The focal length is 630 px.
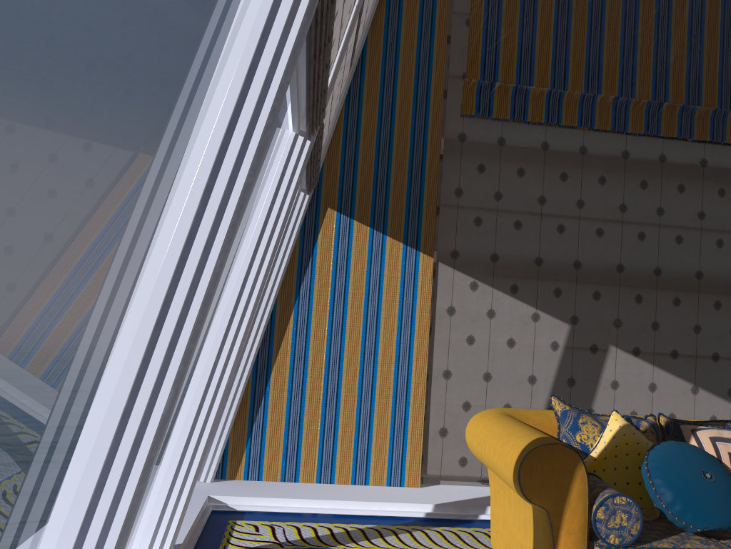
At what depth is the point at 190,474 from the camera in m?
3.00

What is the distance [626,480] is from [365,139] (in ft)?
9.63

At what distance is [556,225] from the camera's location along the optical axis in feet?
16.1

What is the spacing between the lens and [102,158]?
21.5 meters

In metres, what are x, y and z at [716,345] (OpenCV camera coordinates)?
(2.66, 0.51, 4.99)

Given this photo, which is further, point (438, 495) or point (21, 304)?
point (21, 304)

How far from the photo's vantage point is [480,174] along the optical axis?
4.85 metres

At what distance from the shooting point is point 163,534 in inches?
117

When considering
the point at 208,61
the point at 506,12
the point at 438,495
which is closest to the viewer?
the point at 438,495

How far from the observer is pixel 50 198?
20923 mm

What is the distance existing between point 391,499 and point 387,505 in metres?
0.09

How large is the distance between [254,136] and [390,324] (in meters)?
3.16

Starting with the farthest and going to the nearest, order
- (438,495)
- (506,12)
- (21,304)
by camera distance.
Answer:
(21,304) → (506,12) → (438,495)

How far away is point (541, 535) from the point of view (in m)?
2.68

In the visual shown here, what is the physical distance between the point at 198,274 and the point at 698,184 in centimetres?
465

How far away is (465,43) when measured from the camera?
4.89 meters

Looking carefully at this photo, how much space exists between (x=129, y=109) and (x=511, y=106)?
20091 mm

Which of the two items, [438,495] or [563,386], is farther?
[563,386]

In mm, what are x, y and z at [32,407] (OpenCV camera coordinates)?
(-10806, 3918, 19742)

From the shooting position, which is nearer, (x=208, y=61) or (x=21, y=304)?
(x=21, y=304)

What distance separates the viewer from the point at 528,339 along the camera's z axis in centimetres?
482

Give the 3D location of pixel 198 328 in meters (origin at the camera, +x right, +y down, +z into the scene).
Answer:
(-0.46, 0.12, 1.60)

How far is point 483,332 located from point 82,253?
19274 millimetres
